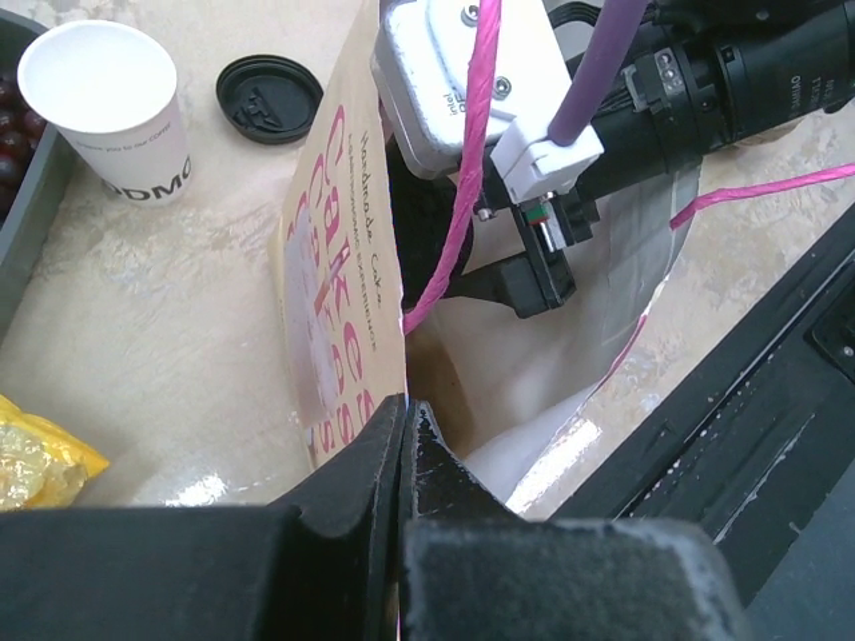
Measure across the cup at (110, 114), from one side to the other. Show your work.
Physical size ≈ 8.5 cm
Edge pixels: (76, 149), (169, 57)
Apparent size = √((169 − 76)² + (149 − 57)²) = 131 px
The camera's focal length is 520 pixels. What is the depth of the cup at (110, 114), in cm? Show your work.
Depth = focal length × physical size / apparent size = 520 × 8.5 / 131 = 33.7 cm
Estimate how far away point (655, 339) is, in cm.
47.5
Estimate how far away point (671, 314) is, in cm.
48.8
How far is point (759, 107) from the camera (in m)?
0.186
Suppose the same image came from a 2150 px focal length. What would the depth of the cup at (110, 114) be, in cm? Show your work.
Depth = focal length × physical size / apparent size = 2150 × 8.5 / 131 = 139.5 cm
